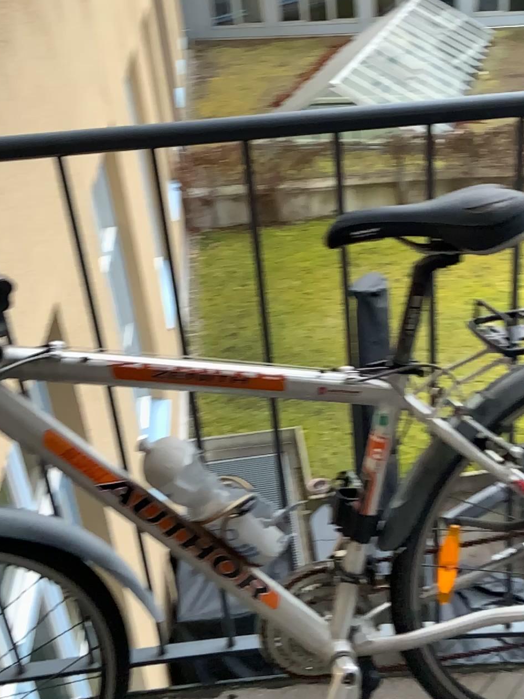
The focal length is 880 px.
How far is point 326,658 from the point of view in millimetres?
1313

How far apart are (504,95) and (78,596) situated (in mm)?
935

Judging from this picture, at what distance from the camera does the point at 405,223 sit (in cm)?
110

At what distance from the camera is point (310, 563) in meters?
1.25

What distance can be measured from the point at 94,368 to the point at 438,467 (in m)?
0.50

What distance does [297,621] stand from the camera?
4.21 ft

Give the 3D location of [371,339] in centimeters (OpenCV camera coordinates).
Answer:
(16, -1, 124)

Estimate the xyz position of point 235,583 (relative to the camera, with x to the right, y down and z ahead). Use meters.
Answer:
(-0.04, 0.33, 1.25)

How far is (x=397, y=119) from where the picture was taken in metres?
1.16

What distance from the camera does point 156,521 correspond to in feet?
3.91

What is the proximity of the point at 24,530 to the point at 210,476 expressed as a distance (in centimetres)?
25

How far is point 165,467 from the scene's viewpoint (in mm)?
1165

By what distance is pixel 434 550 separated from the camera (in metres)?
1.32

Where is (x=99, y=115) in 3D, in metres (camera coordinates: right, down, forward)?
(-0.88, -1.27, 4.77)

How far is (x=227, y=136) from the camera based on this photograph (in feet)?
4.02
